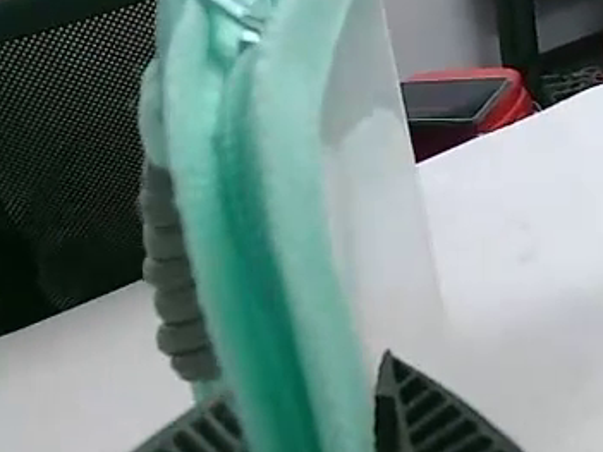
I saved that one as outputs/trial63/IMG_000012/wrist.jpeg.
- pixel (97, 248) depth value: 27.0 inches
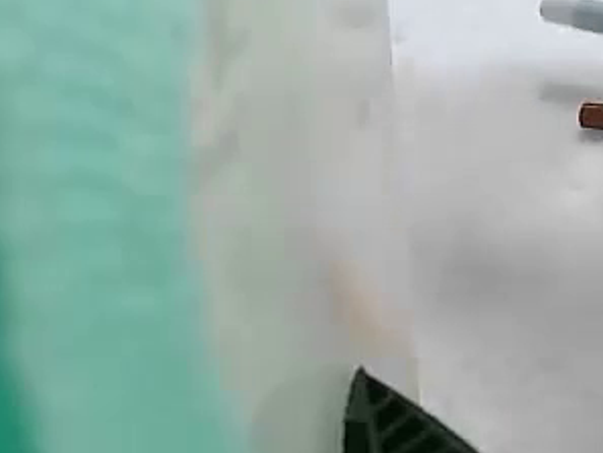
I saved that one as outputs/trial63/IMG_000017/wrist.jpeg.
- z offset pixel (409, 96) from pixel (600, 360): 4.6 inches
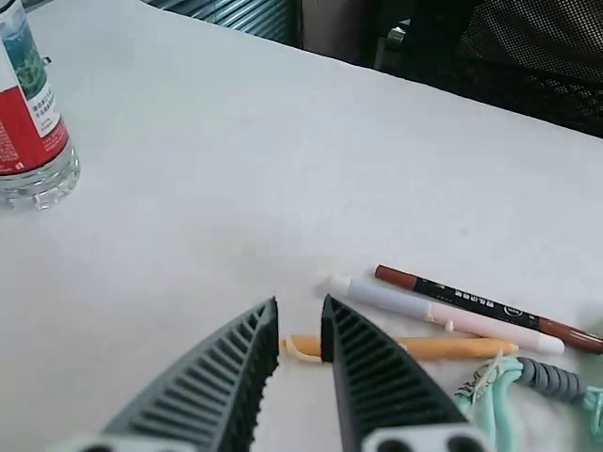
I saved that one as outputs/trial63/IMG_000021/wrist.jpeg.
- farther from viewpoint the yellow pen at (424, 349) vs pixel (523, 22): Pixel (523, 22)
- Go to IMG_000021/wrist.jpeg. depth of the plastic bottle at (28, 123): 9.6 inches
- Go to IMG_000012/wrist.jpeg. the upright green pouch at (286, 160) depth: 4.0 inches
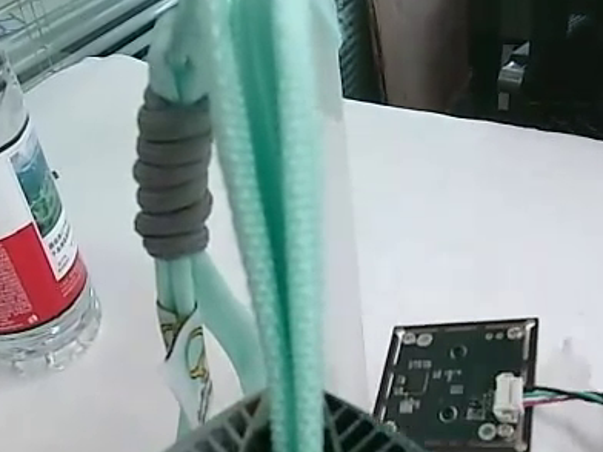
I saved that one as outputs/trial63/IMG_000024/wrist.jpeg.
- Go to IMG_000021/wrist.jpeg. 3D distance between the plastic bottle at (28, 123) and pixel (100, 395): 6.1 inches
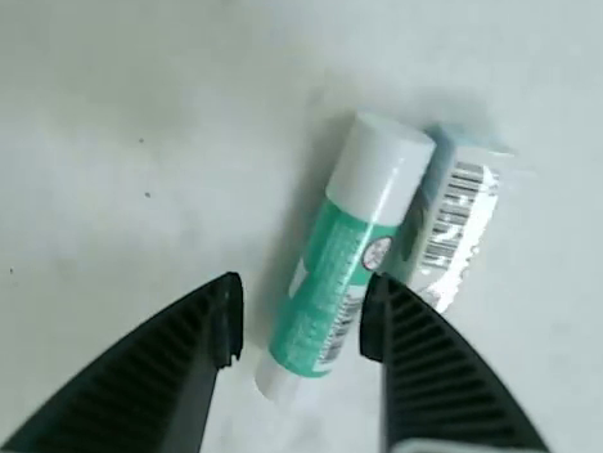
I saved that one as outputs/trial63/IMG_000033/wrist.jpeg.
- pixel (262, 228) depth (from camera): 6.6 inches
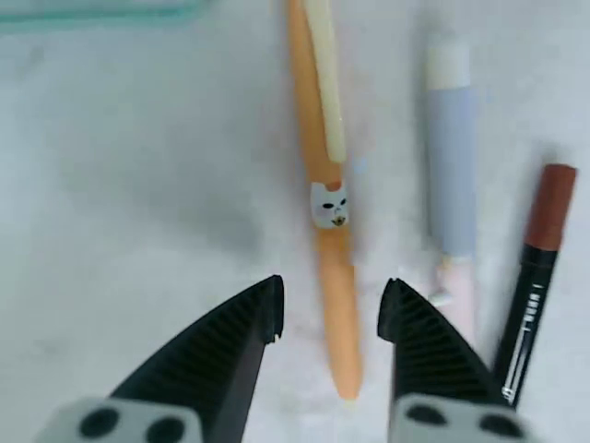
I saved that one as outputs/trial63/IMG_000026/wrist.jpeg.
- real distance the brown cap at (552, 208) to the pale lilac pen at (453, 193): 1.2 inches
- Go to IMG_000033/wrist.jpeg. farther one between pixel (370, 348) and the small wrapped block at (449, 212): The small wrapped block at (449, 212)
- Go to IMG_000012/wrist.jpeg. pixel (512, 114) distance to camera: 59.5 inches
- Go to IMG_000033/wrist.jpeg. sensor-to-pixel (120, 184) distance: 6.4 inches
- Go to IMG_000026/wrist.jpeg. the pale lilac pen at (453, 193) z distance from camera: 5.2 inches
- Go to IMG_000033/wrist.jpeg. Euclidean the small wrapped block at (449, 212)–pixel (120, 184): 3.6 inches
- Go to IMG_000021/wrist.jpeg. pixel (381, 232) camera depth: 11.8 inches
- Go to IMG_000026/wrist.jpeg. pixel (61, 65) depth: 4.4 inches
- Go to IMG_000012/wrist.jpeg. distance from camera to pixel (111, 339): 17.7 inches
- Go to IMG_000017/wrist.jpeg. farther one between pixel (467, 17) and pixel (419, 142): Pixel (467, 17)
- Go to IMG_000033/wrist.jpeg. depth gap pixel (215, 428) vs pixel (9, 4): 2.1 inches
